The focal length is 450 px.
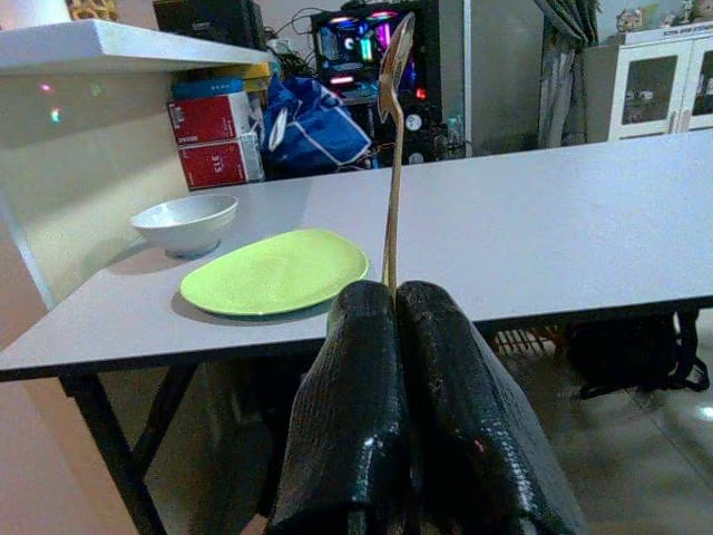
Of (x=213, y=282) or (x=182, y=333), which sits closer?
(x=182, y=333)

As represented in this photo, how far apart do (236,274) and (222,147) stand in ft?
1.992

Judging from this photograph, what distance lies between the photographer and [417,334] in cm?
7.6

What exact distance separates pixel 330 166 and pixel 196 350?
2.555ft

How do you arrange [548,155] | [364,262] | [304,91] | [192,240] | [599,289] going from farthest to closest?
[304,91] → [548,155] → [192,240] → [364,262] → [599,289]

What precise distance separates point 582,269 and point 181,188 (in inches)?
34.76

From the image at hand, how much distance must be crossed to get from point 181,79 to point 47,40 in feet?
2.162

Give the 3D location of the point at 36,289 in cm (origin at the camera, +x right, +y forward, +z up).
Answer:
(-41.7, 58.5, -3.3)

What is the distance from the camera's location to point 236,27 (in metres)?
1.164

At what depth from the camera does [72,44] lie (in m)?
0.477

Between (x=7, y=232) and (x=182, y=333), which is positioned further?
(x=7, y=232)

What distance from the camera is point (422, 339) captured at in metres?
0.074

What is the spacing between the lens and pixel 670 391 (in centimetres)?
112.9

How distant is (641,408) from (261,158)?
1.108m

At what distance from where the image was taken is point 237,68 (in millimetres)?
1112

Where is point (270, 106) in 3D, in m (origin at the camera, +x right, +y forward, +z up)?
(-0.208, 1.085, 0.378)

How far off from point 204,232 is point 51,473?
18.29 inches

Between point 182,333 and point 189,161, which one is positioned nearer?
point 182,333

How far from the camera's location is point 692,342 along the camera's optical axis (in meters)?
1.020

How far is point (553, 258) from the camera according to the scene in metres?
0.491

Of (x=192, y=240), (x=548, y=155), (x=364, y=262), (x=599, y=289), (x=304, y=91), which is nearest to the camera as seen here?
(x=599, y=289)

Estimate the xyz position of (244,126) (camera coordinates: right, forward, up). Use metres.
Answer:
(-0.268, 1.078, 0.328)

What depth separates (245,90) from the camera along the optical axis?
43.37 inches
